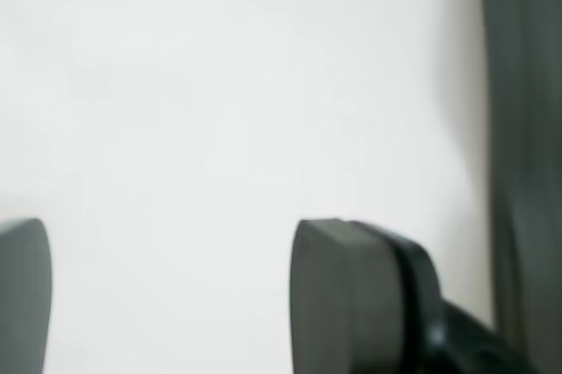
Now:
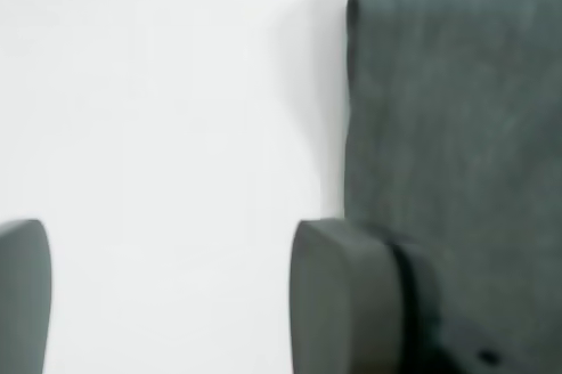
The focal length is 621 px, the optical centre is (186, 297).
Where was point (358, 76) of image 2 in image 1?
out of view
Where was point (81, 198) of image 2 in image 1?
out of view
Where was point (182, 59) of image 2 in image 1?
out of view
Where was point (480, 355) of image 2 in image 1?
on the gripper
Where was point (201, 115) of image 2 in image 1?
out of view
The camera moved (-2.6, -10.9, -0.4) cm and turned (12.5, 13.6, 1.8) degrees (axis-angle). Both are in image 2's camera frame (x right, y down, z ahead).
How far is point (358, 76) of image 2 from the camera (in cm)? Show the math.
Same point in image 1: out of view, so can't triangulate
Depth by eye ≈ 18.9 cm
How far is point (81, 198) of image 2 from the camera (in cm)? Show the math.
Same point in image 1: out of view, so can't triangulate
Depth by eye ≈ 20.6 cm
